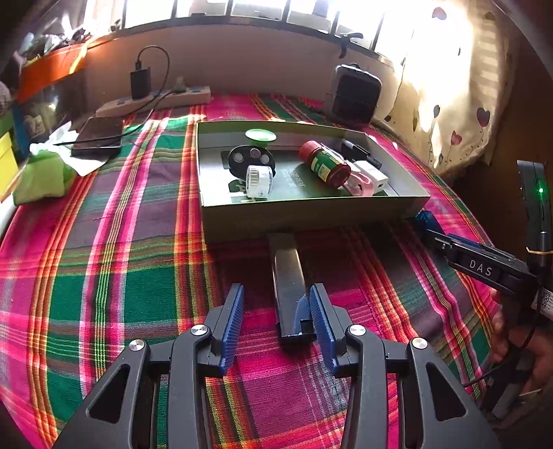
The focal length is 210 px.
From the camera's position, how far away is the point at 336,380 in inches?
3.99

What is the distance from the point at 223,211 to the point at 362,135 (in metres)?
0.26

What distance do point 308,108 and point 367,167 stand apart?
12.10 inches

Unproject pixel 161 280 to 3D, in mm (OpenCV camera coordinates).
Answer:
(-75, 30, 123)

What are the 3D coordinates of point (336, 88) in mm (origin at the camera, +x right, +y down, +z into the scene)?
(122, -296, 345)

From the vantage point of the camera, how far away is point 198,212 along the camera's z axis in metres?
0.17

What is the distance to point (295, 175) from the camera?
222 mm

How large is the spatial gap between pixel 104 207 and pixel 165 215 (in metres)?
0.07

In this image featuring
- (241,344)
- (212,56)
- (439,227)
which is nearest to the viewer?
(241,344)

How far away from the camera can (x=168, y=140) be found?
0.764 ft

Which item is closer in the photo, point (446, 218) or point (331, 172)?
point (331, 172)

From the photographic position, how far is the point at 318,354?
11.1 centimetres

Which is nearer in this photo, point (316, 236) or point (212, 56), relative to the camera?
point (316, 236)

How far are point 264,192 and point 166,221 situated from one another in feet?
0.28

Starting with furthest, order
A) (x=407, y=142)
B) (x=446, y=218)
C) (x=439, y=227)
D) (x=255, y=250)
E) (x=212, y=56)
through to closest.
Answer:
(x=407, y=142) > (x=212, y=56) > (x=446, y=218) > (x=439, y=227) > (x=255, y=250)

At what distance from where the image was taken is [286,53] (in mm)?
404

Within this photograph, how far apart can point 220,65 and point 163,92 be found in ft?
0.55

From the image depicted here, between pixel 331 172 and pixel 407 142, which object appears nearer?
pixel 331 172

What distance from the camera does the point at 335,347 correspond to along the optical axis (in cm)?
7.1

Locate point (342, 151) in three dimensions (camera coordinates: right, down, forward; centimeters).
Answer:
(9.2, -11.5, 26.7)

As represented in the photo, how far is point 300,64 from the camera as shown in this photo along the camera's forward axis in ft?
1.42

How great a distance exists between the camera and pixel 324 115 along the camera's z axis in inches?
16.20

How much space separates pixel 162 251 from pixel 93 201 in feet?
0.36
